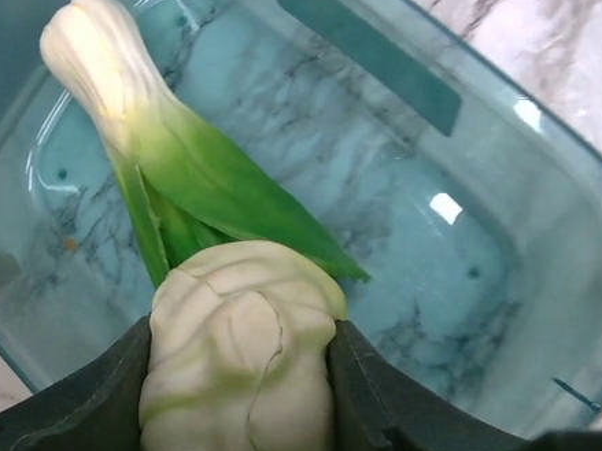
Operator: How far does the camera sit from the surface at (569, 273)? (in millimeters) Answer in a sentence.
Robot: From where the picture was taken, the surface at (569, 273) is about 244 millimeters away.
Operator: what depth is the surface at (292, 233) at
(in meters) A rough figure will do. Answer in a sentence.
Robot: The surface at (292, 233) is at a depth of 0.24 meters.
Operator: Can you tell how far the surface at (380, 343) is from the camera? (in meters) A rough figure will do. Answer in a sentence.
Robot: The camera is separated from the surface at (380, 343) by 0.31 meters.
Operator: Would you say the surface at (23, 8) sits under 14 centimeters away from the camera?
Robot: Nope
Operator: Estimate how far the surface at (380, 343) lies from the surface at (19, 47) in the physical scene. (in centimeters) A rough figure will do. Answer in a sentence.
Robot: The Euclidean distance from the surface at (19, 47) to the surface at (380, 343) measures 28 centimeters.
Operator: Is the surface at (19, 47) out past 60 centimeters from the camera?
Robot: Nope
